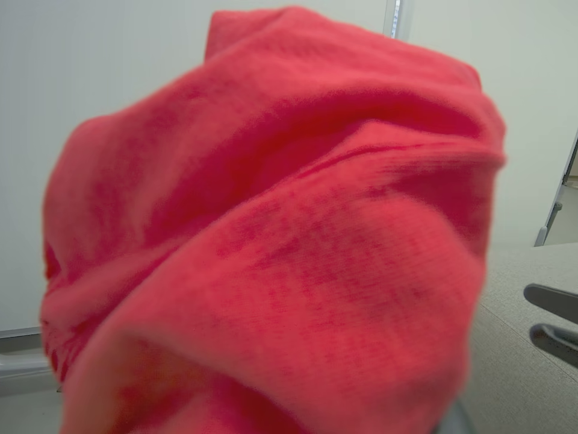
| measured depth of the point at (35,108) (mm) | 609 |
| deeper object, the point at (551,389) vs the point at (75,46) | point at (75,46) |
| real distance the point at (551,389) to the point at (170,66) (mm) | 891 |
| the point at (497,48) vs the point at (170,66) closest | point at (170,66) |
